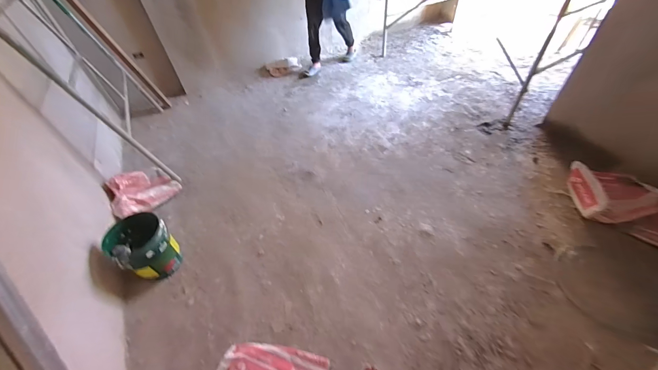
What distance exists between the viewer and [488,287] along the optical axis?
155.0 cm

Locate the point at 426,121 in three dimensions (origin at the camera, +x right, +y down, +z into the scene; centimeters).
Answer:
(89.5, -58.2, 254.8)

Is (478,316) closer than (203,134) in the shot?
Yes

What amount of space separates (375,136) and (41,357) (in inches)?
92.24

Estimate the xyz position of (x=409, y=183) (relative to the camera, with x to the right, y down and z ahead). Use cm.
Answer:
(57.9, -1.0, 199.8)

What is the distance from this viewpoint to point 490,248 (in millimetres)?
1644

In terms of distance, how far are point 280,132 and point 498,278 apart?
6.664ft

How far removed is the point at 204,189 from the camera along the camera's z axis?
2.038 m

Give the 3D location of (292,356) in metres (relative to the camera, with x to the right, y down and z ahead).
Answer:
(-0.175, 0.819, 1.320)

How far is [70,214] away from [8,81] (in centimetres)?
71.3

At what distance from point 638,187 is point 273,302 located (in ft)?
7.484

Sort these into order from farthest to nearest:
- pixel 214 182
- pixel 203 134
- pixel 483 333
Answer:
pixel 203 134 > pixel 214 182 > pixel 483 333

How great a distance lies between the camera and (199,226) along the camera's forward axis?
72.34 inches

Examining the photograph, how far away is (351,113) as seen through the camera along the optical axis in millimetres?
2702

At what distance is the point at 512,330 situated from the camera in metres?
1.374

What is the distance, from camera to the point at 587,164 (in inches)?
83.05

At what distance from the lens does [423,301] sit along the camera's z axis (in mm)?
1462

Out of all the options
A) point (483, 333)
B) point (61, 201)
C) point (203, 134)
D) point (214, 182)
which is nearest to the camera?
point (483, 333)

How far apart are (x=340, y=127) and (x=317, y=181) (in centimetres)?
73.1

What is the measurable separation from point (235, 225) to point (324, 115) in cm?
144.9

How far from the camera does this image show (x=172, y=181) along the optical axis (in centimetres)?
207.5

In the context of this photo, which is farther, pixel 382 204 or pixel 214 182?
pixel 214 182
